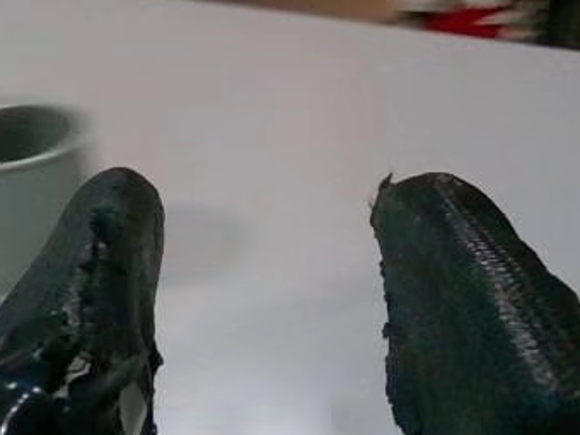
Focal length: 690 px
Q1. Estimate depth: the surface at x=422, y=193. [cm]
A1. 9.0 cm

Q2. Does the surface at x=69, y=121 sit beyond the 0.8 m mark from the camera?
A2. Nope

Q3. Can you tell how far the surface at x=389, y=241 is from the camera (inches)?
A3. 3.6 in

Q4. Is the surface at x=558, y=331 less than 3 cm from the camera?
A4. Nope

